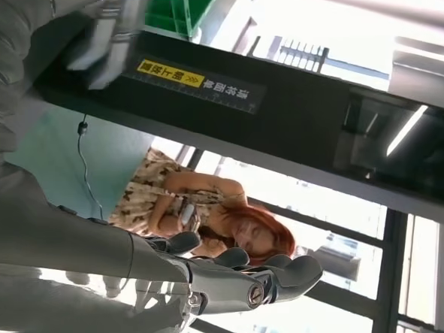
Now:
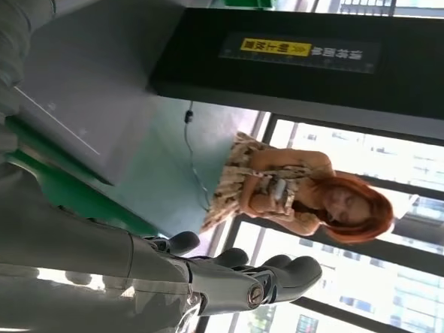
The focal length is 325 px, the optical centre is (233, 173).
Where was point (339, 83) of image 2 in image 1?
[223, 118]
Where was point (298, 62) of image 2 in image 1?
[189, 92]
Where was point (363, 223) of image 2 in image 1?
[265, 254]
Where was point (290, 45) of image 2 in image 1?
[185, 74]
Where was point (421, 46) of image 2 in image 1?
[300, 96]
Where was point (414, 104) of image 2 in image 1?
[284, 147]
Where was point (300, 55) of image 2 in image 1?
[192, 85]
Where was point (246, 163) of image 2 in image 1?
[160, 183]
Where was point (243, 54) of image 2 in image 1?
[138, 74]
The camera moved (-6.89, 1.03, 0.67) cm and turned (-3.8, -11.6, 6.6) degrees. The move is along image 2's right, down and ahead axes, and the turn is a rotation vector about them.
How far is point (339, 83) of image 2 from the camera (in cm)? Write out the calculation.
Match in image 1: (223, 118)
Lens distortion: small
Corrected for the turn = (223, 118) rotated by (3.8, 11.6, -6.6) degrees = (282, 92)
Parallax in x = 282 - 339 = -57 px
Pixels from centre = 282 - 233 = 49 px
Depth = (focal length * move right - pixels from centre * move ahead) / parallax = (325 * (-6.89) - 49 * 0.67) / (-57) = (-2239.25 - 32.83) / (-57) = -2272.08 / (-57) = 39.9 cm
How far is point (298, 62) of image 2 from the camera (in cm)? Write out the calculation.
Match in image 1: (189, 92)
Lens distortion: small
Corrected for the turn = (189, 92) rotated by (3.8, 11.6, -6.6) degrees = (244, 71)
Parallax in x = 244 - 298 = -54 px
Pixels from centre = 244 - 233 = 11 px
Depth = (focal length * move right - pixels from centre * move ahead) / parallax = (325 * (-6.89) - 11 * 0.67) / (-54) = (-2239.25 - 7.37) / (-54) = -2246.62 / (-54) = 41.6 cm
